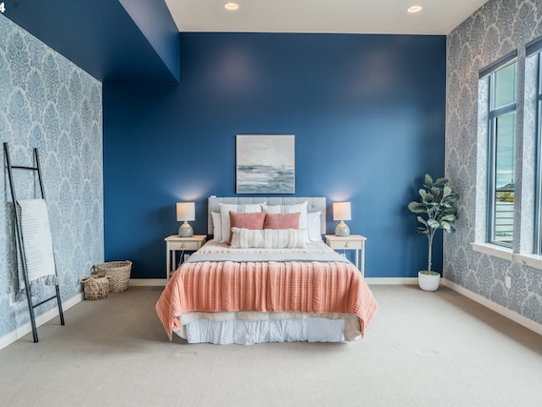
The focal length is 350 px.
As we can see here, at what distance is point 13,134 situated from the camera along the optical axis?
3.05 m

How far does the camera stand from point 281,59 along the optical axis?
15.9 ft

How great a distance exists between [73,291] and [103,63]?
263 centimetres

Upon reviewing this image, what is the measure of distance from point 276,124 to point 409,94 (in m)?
1.88

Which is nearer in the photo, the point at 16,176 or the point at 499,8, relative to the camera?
the point at 16,176

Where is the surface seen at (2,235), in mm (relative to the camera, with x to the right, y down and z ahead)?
(-2229, 268, 2885)

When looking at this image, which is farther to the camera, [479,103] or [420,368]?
[479,103]

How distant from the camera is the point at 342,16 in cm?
433

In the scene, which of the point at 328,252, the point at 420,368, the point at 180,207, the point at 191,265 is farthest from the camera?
the point at 180,207

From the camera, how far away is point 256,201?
4.84 meters

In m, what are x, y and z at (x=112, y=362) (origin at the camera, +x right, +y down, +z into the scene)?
(-1.18, 1.18, 2.60)

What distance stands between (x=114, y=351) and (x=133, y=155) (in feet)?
9.20

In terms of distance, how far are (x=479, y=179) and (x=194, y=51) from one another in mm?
3988

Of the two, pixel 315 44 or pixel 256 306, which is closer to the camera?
pixel 256 306

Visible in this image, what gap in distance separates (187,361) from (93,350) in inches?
32.2

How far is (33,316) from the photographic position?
2.96 meters

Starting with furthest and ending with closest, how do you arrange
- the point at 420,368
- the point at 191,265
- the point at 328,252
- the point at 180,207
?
the point at 180,207 → the point at 328,252 → the point at 191,265 → the point at 420,368

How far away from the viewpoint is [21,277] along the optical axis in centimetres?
306

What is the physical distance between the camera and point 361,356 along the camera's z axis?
2.73 metres

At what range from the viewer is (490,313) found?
374cm

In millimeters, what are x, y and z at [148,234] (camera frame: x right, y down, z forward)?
(-1705, 422, 4846)

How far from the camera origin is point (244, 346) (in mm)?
2892

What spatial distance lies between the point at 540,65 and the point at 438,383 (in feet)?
10.0
